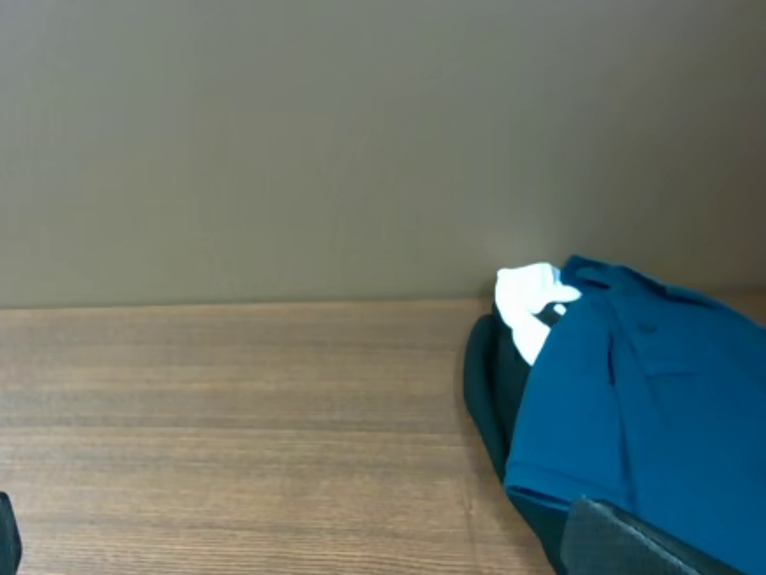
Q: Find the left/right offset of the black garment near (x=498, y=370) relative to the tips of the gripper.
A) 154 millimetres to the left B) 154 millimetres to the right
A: B)
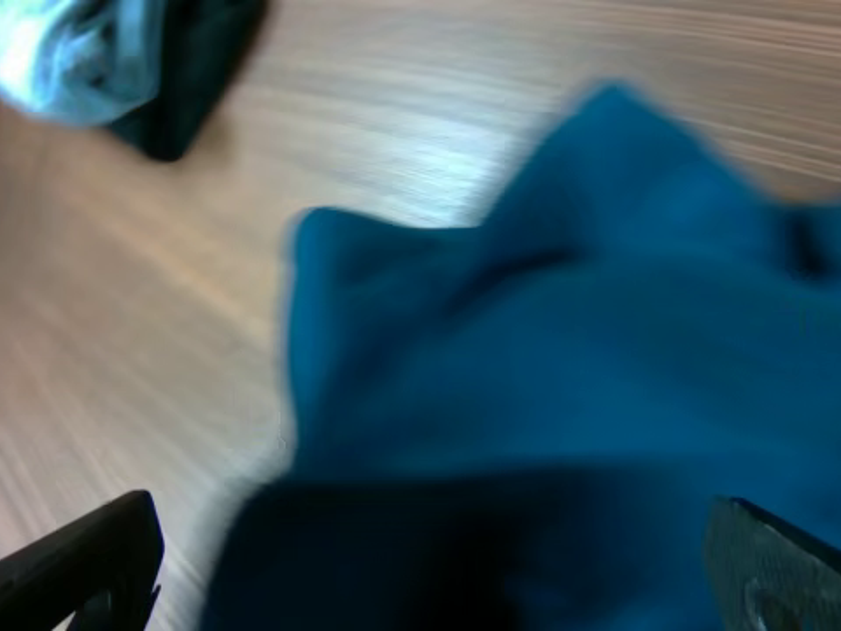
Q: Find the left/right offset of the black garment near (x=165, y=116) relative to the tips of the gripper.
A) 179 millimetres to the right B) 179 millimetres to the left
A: B)
